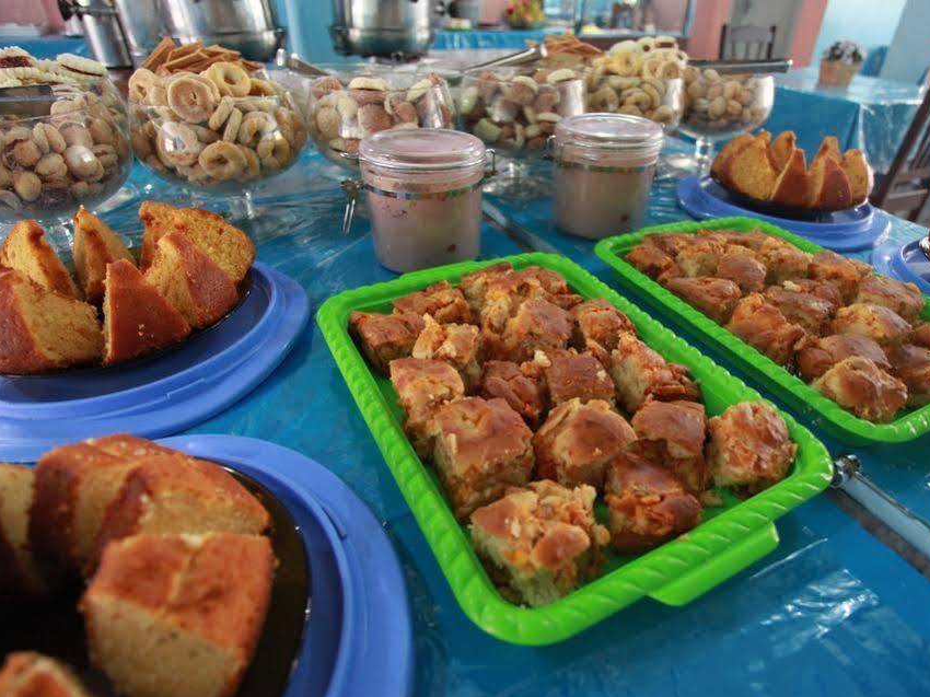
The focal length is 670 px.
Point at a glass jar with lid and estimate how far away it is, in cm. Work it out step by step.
Location: (422, 196)
Endpoints: (418, 130), (429, 266)
Apparent size = sqrt((429 - 418)^2 + (266 - 130)^2) = 136 px
Physical size: about 13.5 cm
Depth = focal length * physical size / apparent size = 670 * 13.5 / 136 = 66.5 cm
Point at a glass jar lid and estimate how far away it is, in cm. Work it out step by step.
Location: (421, 150)
Endpoints: (358, 149), (486, 150)
Apparent size = sqrt((486 - 358)^2 + (150 - 149)^2) = 128 px
Physical size: about 12.4 cm
Depth = focal length * physical size / apparent size = 670 * 12.4 / 128 = 64.9 cm
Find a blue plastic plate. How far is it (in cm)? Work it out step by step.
Location: (823, 234)
Endpoints: (677, 194), (885, 236)
Apparent size = sqrt((885 - 677)^2 + (236 - 194)^2) = 212 px
Physical size: about 26.5 cm
Depth = focal length * physical size / apparent size = 670 * 26.5 / 212 = 83.8 cm
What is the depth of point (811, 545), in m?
0.439
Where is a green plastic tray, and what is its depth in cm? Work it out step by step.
Location: (622, 580)
Endpoints: (321, 329), (765, 553)
Apparent size = sqrt((765 - 321)^2 + (553 - 329)^2) = 497 px
Physical size: about 29.1 cm
Depth = focal length * physical size / apparent size = 670 * 29.1 / 497 = 39.2 cm
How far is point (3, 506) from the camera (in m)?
0.329
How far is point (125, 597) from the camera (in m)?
0.299
